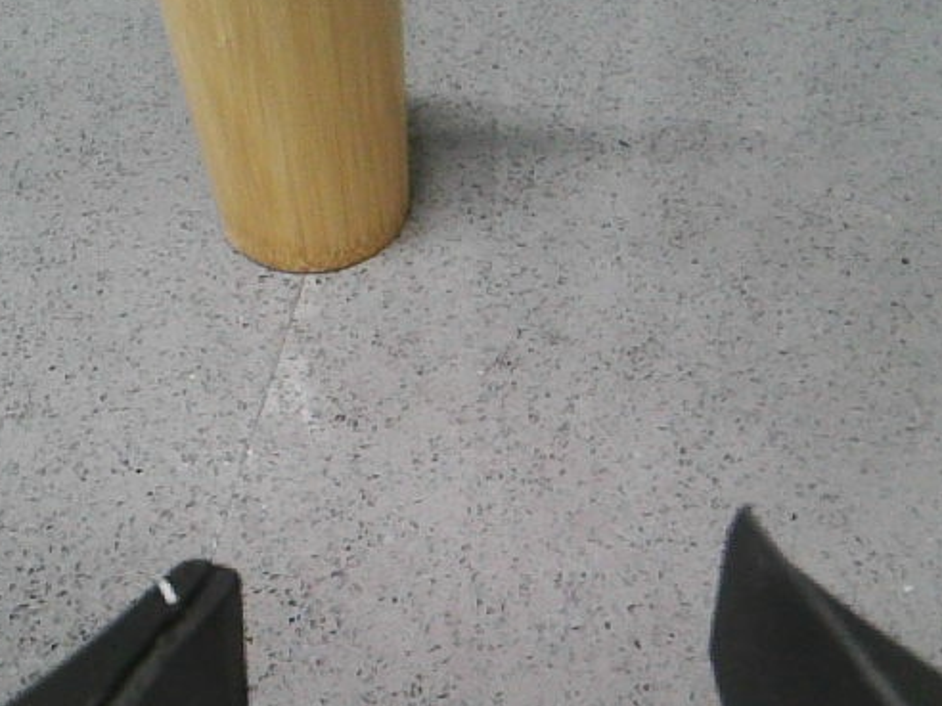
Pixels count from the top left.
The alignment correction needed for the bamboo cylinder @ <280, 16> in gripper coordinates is 2.2 inches to the left and 2.7 inches up.
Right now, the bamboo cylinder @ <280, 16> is 8.7 inches from the gripper tips.
